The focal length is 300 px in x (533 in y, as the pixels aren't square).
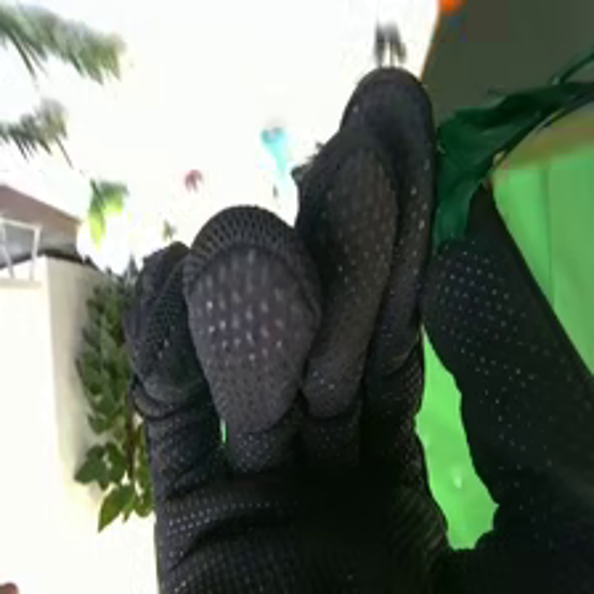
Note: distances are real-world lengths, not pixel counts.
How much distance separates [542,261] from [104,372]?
3.080 meters

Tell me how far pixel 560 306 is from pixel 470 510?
1.901 ft

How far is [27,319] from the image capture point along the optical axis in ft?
7.401

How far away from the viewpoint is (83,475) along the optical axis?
2613mm

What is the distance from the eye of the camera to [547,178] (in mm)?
1195

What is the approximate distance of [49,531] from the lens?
93.12 inches

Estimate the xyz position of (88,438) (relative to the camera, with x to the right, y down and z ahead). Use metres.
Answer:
(-1.938, 0.743, 2.727)

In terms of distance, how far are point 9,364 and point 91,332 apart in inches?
23.55

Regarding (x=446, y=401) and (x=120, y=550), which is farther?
(x=120, y=550)

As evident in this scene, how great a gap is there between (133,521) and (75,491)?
782mm

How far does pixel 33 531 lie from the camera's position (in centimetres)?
226.9

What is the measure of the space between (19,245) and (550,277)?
121.32 inches

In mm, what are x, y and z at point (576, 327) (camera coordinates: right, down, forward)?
(1083, 71, 1162)

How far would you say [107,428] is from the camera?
105.23 inches

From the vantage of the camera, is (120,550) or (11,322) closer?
(11,322)

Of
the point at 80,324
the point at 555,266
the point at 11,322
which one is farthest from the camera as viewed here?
the point at 80,324

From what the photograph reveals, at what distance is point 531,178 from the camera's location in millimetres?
1207

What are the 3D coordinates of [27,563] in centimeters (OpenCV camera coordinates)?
(-203.4, 112.9, 223.0)

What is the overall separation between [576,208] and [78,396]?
3.468 metres

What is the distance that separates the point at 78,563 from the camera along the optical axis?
2.559 meters

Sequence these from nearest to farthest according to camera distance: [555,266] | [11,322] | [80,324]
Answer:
1. [555,266]
2. [11,322]
3. [80,324]

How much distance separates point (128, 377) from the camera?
2.684m

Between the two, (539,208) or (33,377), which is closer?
(539,208)
